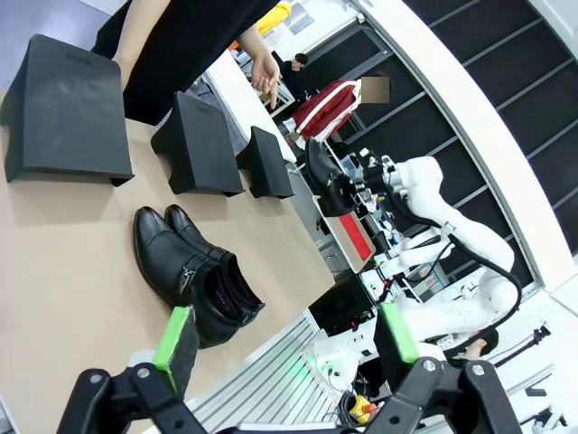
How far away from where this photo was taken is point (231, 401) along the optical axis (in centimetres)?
67.3

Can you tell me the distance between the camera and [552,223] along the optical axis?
342.4 centimetres

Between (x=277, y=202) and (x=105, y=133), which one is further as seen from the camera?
(x=277, y=202)

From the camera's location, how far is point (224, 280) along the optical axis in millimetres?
529

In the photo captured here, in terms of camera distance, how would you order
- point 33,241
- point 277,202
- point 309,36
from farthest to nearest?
point 309,36
point 277,202
point 33,241

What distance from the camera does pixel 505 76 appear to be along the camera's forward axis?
3490 millimetres

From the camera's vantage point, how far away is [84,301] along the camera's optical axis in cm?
38.0

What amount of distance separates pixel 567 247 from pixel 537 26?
3.19 metres

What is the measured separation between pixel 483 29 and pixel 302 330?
15.576ft

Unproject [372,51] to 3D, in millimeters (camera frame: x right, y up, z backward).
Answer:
(1262, 2566, -4359)

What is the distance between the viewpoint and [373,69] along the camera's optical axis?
4.42 meters

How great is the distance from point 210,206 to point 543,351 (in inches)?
133.89

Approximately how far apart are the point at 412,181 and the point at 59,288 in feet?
3.03

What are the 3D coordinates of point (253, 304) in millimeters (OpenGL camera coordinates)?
(-61, -143, -557)

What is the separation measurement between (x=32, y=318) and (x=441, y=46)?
197.37 inches

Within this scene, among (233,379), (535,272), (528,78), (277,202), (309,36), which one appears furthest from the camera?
(309,36)

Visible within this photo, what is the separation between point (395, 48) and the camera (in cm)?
418.0

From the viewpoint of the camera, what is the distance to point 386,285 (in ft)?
7.02

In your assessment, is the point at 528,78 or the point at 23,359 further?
the point at 528,78

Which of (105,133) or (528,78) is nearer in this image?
(105,133)

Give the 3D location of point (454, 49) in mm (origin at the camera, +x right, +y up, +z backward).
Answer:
(2317, 2406, -3714)

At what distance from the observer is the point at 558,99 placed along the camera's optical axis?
3.20m

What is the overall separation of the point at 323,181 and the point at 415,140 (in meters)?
3.89
